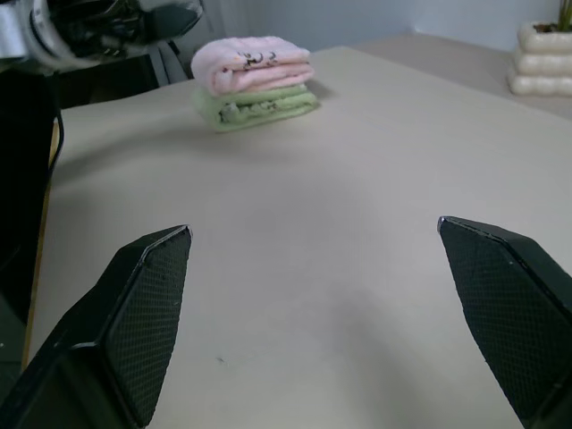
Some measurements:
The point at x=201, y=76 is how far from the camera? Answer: It's roughly 0.480 m from the lens.
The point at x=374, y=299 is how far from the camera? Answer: It's roughly 0.234 m from the lens.
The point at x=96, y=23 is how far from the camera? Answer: It's roughly 0.311 m from the lens.
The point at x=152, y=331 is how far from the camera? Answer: It's roughly 0.071 m from the lens.
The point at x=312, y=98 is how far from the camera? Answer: It's roughly 0.509 m from the lens.
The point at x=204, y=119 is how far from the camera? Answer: It's roughly 0.526 m from the lens.
